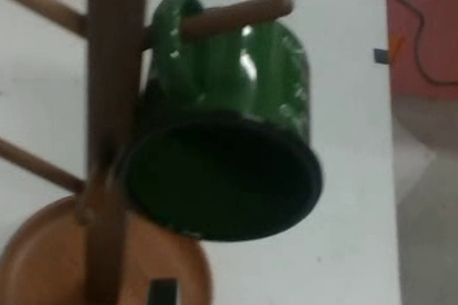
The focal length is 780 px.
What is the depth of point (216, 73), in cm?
32.4
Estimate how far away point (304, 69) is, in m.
0.362
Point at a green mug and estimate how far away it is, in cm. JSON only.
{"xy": [218, 165], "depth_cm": 38.8}
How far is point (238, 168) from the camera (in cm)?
38.5
